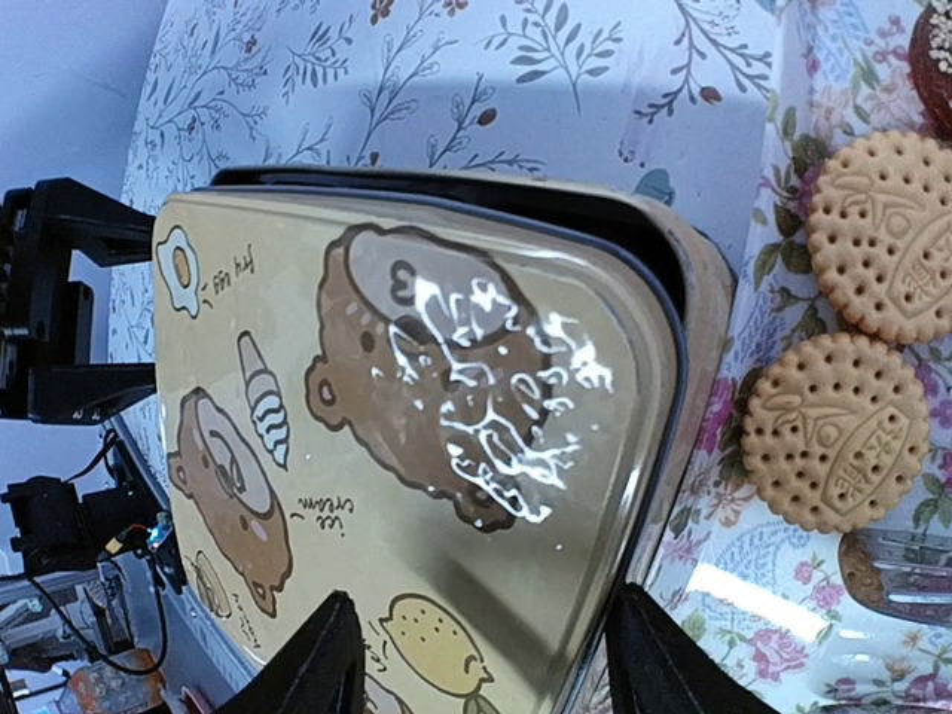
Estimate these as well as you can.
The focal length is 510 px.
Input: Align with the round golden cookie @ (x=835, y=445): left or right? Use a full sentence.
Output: Relative to the end effector, the round golden cookie @ (x=835, y=445) falls on the right.
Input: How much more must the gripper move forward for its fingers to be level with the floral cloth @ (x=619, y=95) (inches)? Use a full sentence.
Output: The gripper's remaining advance to be level with the floral cloth @ (x=619, y=95) is 3.5 inches.
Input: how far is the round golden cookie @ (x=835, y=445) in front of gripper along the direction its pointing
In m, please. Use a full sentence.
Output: The round golden cookie @ (x=835, y=445) lies ahead of the gripper tips, along the gripper axis, by 0.013 metres.
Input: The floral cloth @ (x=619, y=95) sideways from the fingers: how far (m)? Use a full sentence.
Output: The lateral move that lines the hand up with the floral cloth @ (x=619, y=95) is 0.040 metres to the right.
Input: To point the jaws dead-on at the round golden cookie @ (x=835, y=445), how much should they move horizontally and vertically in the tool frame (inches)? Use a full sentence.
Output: The sideways and vertical offset from the gripper's axis to the round golden cookie @ (x=835, y=445) is 3.1 inches to the right and 1.1 inches up.
